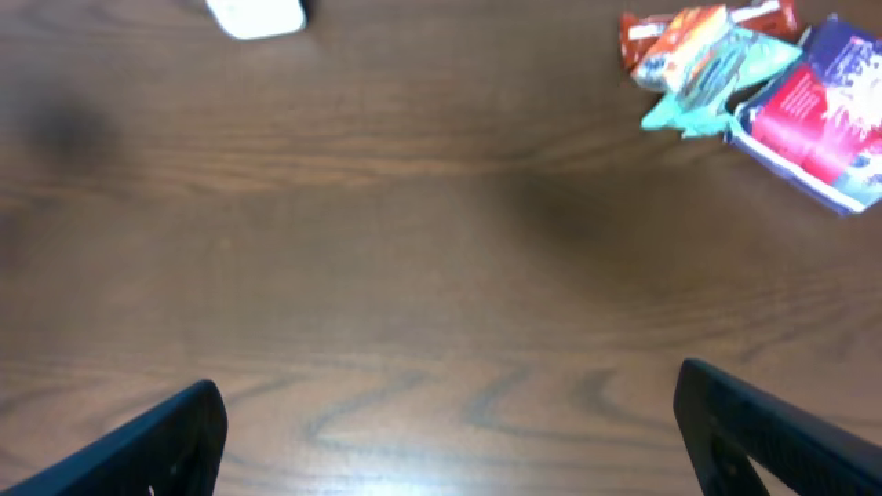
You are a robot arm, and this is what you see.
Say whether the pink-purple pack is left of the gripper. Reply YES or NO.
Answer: NO
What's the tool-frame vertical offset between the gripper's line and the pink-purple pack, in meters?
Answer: Looks like 0.010 metres up.
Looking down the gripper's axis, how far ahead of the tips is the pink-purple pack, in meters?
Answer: Something like 0.289 metres.
